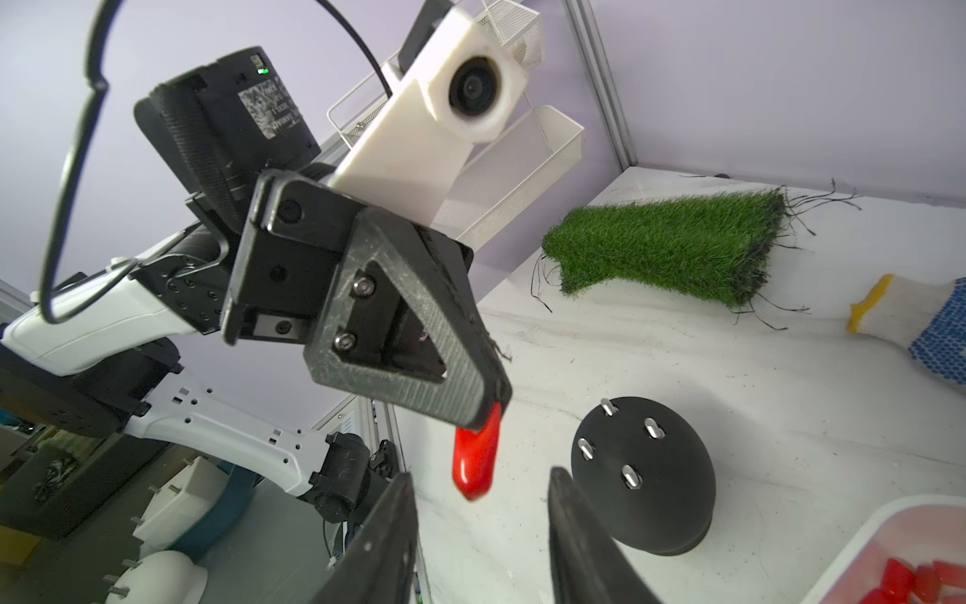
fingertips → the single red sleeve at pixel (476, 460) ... 0.5 inches
